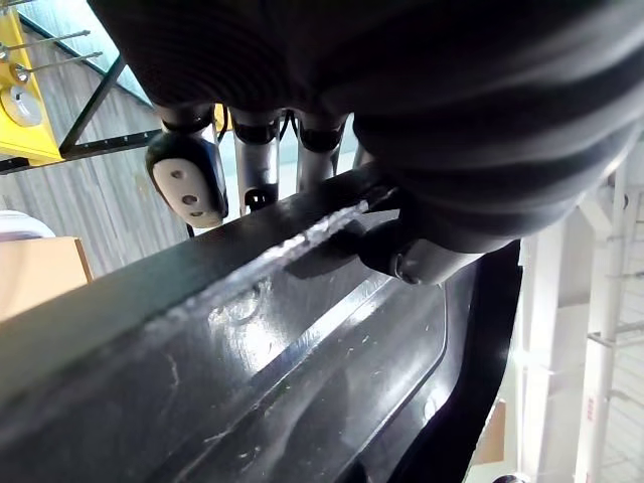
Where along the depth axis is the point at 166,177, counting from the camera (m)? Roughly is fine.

0.10 m

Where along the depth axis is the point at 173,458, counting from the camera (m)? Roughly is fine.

0.09 m

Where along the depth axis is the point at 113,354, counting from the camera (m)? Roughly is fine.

0.06 m

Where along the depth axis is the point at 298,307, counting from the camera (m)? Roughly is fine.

0.11 m

